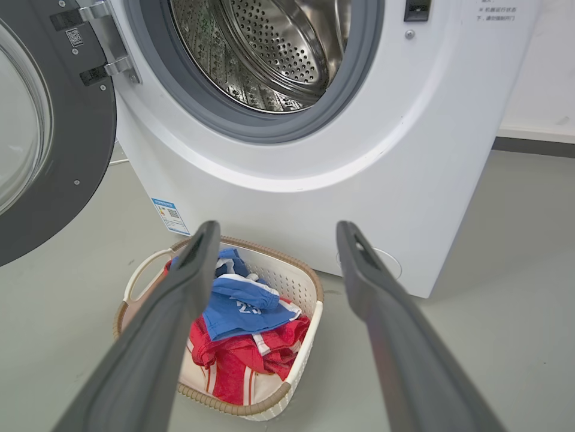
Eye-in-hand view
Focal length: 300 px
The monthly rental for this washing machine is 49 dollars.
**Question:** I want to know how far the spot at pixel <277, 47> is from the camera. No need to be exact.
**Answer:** Looks like 0.72 meters.

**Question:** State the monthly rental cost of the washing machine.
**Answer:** The monthly rental cost is 49 dollars.

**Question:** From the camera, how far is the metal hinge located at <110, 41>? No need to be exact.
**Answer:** Estimated at 0.41 meters.

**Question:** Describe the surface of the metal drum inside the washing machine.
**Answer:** The shiny metal drum is dotted with many small holes.

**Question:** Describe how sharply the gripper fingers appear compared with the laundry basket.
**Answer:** The gripper fingers look blurry, while the basket is in clearer focus.

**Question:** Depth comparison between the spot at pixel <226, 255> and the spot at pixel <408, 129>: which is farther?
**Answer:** The spot at pixel <226, 255> is the farther one.

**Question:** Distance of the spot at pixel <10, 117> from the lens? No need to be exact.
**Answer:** That's 0.36 meters.

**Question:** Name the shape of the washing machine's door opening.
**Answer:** Round

